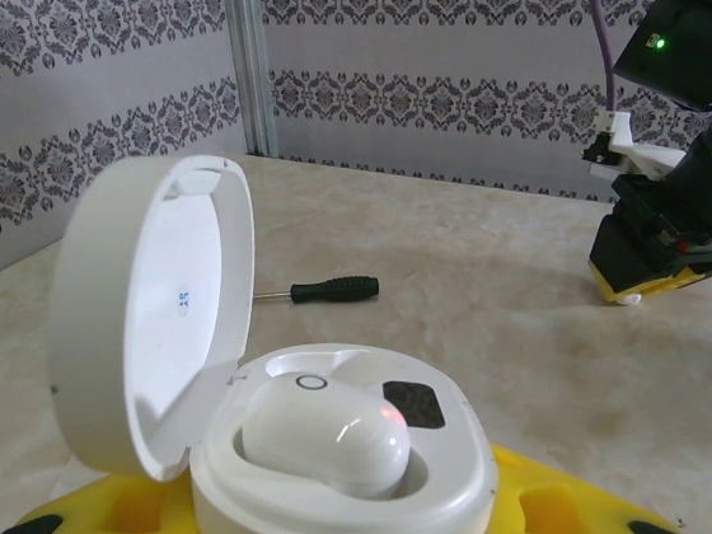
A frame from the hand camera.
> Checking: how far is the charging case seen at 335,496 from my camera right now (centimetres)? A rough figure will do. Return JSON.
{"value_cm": 5}
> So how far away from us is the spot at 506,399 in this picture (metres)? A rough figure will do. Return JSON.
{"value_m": 0.33}
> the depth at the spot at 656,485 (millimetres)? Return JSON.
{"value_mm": 272}
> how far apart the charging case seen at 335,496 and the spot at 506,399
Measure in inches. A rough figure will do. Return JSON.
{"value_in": 12}
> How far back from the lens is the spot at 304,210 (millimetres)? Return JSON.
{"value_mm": 583}
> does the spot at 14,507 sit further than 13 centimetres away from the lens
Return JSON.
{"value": true}
